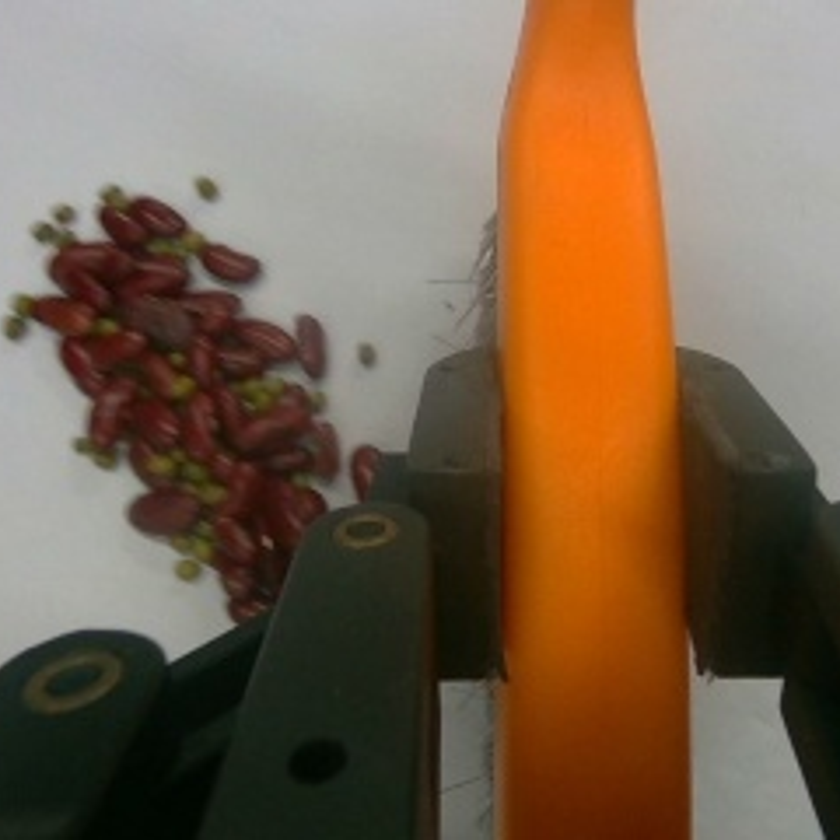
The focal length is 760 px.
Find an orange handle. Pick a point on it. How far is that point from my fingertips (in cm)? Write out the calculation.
Where the fingertips would meet: pixel (580, 464), depth ≈ 11.2 cm
Orange handle: pixel (589, 726), depth ≈ 7.8 cm
Ahead = object depth − fingertip depth = 7.8 − 11.2 = -3.4 cm
Right of the fingertips ≈ -0.2 cm
Down from the fingertips ≈ 2.5 cm
Distance = √(ahead² + right² + down²) = √((-3.4)² + (-0.2)² + 2.5²) = 4.2 cm
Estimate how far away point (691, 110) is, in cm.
21.2
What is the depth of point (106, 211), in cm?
18.1
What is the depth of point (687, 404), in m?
0.088
